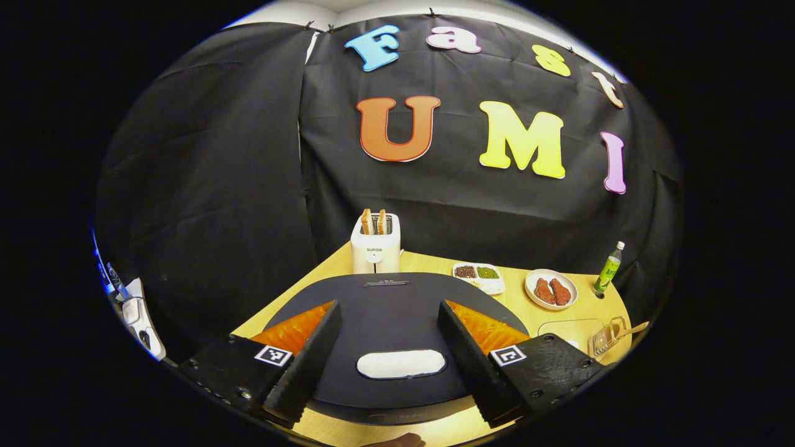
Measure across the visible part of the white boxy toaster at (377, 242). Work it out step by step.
Real size ≈ 10.9 cm
Edges: (351, 244), (400, 242)
Size in pixels = sqrt((400 - 351)^2 + (244 - 242)^2) = 49 px
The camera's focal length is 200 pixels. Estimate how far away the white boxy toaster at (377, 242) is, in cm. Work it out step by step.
Depth = focal length * real size / size in pixels = 200 * 10.9 / 49 = 44.5 cm
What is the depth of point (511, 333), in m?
0.08
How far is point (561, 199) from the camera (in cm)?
54.6
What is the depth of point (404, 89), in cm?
56.7
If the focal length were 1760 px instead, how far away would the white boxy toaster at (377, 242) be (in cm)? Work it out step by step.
Depth = focal length * real size / size in pixels = 1760 * 10.9 / 49 = 391.5 cm
